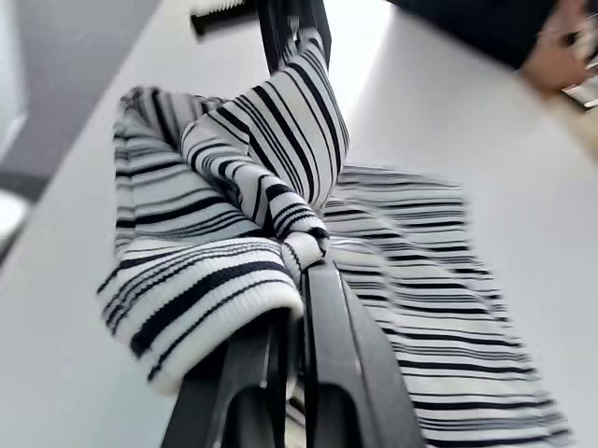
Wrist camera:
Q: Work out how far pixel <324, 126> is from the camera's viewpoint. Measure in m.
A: 0.132
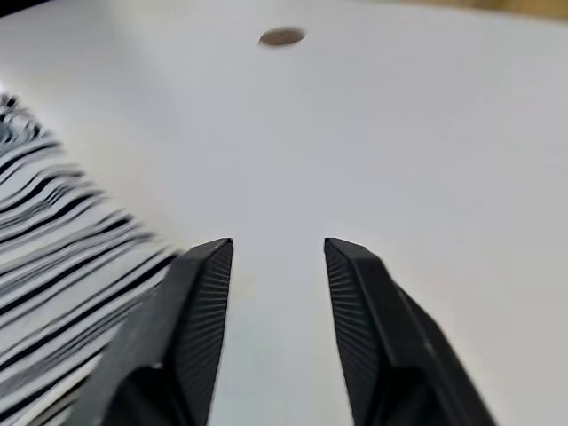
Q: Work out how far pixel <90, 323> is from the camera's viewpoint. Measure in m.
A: 0.133
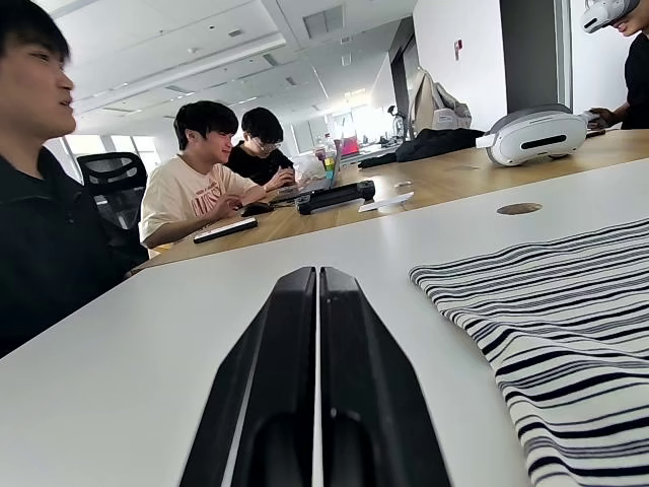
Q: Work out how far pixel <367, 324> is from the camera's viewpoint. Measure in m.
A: 0.066
